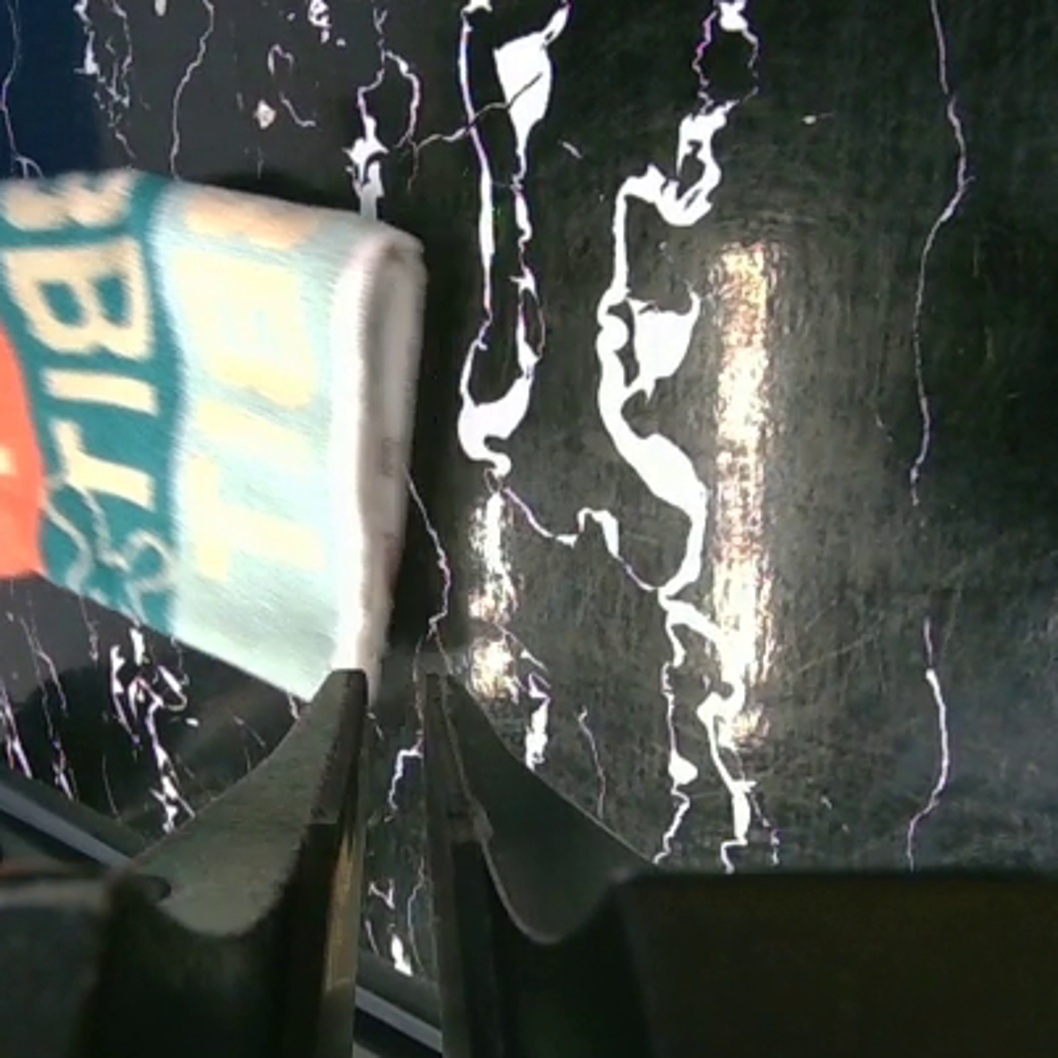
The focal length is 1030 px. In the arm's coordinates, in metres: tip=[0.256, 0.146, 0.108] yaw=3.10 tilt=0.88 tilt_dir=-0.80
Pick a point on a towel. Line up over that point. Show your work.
Towel: pixel (127, 388)
Where the gripper would land: (699, 540)
Gap right in the picture ≈ -0.151 m
Gap up in the picture ≈ 0.023 m
Picture right, in the arm's axes = (cos(yaw), sin(yaw)) = (cos(3.10), sin(3.10)) = (-0.999, 0.042)
Picture up, in the arm's axes = (-sin(yaw), cos(yaw)) = (-0.042, -0.999)
Move = gap right · picture right + gap up · picture up = -0.151 · (-0.999, 0.042) + 0.023 · (-0.042, -0.999) = (0.150, -0.029) m
Target = tip + move = (0.256, 0.146) + (0.150, -0.029) = (0.406, 0.117) m
Length of the move = √(0.150² + (-0.029)²) = 0.153 m
Lined up before moving (within 0.02 m)? 0.153 ≥ 0.02, so no
